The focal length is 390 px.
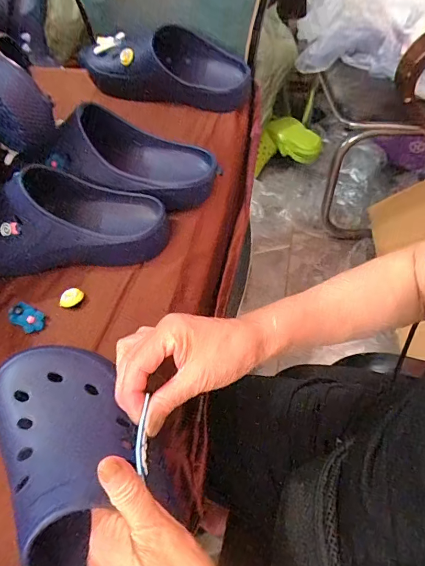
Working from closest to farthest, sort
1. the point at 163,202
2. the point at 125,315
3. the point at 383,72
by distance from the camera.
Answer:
the point at 125,315 < the point at 163,202 < the point at 383,72

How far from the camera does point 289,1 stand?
1241 millimetres

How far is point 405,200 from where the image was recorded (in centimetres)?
100.1

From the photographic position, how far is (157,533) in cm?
22.3

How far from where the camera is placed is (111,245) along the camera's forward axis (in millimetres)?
423

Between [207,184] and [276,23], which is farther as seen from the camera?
[276,23]

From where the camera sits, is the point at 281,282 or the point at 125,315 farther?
the point at 281,282

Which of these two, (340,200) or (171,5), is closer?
(171,5)

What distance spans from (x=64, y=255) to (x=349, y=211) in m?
1.08

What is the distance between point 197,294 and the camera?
0.44 meters

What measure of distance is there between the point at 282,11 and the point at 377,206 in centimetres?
78.6

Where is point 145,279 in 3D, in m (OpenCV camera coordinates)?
(-0.075, -0.004, 0.431)

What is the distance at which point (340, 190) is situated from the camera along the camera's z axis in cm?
136.9

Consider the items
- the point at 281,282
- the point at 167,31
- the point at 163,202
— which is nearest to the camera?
the point at 163,202

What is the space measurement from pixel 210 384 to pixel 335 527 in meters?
0.15

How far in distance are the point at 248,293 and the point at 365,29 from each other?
716 mm

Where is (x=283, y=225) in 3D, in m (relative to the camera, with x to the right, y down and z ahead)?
(0.236, -0.191, 1.289)

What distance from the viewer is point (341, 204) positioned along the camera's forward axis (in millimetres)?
1362

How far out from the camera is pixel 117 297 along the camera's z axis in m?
0.42

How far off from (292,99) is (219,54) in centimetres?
114.1

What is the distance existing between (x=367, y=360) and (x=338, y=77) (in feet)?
2.35

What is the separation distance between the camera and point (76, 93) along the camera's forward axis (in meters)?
0.70

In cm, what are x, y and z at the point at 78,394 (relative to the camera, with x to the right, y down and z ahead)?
(-10.2, 8.5, 29.7)
